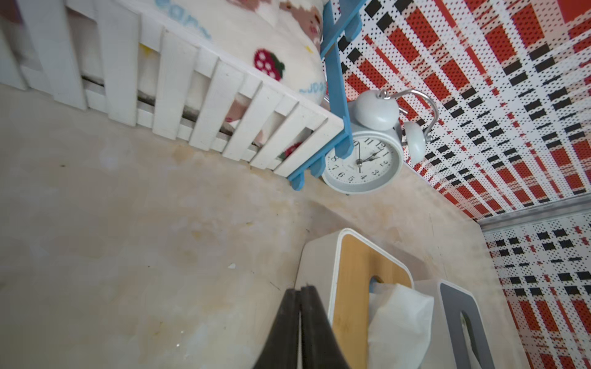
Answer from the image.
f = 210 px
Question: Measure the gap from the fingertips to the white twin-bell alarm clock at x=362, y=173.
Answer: About 218 millimetres.

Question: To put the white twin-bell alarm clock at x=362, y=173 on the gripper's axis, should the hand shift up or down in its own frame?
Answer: Down.

